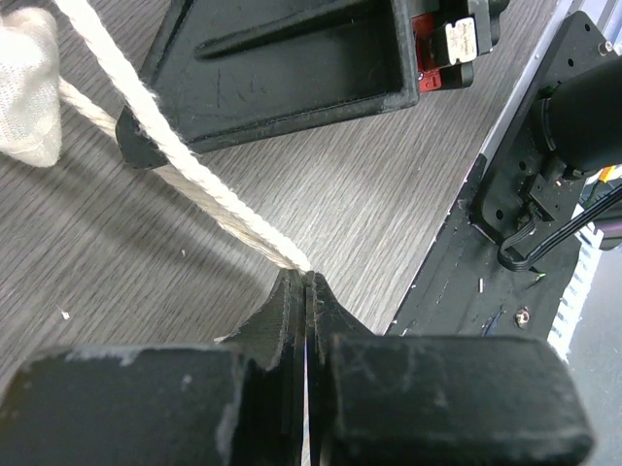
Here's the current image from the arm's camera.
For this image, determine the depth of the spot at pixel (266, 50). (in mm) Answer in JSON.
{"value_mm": 91}
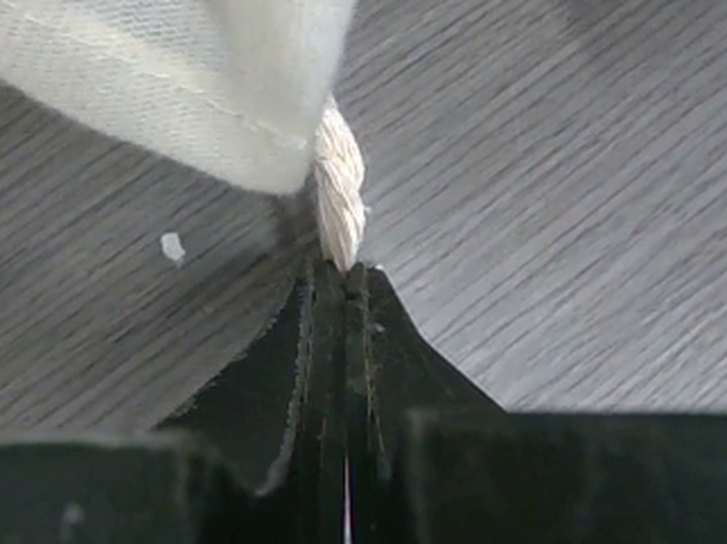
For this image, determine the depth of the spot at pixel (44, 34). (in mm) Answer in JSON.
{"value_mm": 102}
